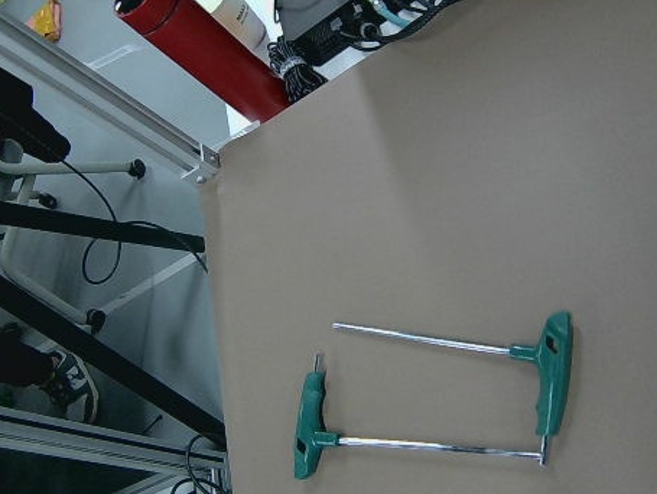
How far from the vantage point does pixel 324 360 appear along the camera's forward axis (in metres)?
0.563

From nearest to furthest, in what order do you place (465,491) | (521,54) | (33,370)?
(465,491) < (521,54) < (33,370)

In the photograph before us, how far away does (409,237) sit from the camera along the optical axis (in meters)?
0.560

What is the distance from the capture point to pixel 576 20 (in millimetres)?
544

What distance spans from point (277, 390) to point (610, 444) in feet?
0.876

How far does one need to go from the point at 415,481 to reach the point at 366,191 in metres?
0.248

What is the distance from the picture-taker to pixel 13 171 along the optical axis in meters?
1.818

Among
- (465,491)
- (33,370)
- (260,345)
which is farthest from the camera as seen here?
(33,370)

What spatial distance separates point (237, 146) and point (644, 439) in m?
0.478

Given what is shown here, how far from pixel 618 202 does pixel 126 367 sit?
3.782 ft

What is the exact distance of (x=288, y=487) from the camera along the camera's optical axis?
21.21 inches

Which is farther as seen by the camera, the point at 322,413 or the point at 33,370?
the point at 33,370

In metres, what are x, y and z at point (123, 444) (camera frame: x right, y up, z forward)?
(-0.378, -0.363, 1.262)

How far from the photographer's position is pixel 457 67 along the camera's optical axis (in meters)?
0.596

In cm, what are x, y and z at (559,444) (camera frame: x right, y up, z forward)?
(14.9, -12.7, 44.0)

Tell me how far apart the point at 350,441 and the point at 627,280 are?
0.231m

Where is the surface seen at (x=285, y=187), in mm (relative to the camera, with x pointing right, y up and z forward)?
(-43, 59, 660)

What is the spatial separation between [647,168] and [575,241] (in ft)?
0.234

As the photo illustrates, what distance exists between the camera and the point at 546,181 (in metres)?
0.509

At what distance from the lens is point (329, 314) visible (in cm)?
57.6

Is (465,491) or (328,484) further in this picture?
(328,484)

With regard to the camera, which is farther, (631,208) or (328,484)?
(328,484)

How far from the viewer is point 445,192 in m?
0.556
